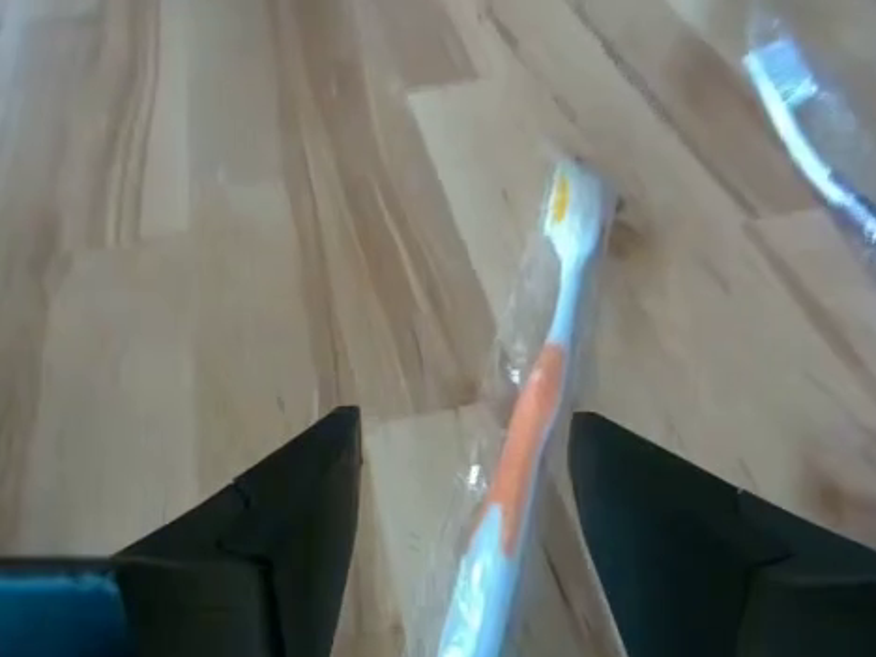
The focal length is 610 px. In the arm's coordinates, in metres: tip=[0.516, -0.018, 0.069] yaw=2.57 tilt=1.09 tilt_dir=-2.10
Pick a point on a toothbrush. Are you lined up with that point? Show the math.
Toothbrush: pixel (489, 569)
Where the gripper would land if lowered straight down: (470, 549)
Offset right in the picture ≈ 0.004 m
Offset up in the picture ≈ -0.005 m
Picture right, in the arm's axes = (cos(yaw), sin(yaw)) = (cos(2.57), sin(2.57)) = (-0.841, 0.541)
Picture up, in the arm's axes = (-sin(yaw), cos(yaw)) = (-0.541, -0.841)
Move = offset right * picture right + offset up * picture up = 0.004 * (-0.841, 0.541) + (-0.005) * (-0.541, -0.841) = (-0.001, 0.006) m
New position = tip + move = (0.516, -0.018) + (-0.001, 0.006) = (0.515, -0.012) m
Length of the move = sqrt((-0.001)^2 + 0.006^2) = 0.006 m
Lined up (within 0.02 m)? 0.006 < 0.02, so yes
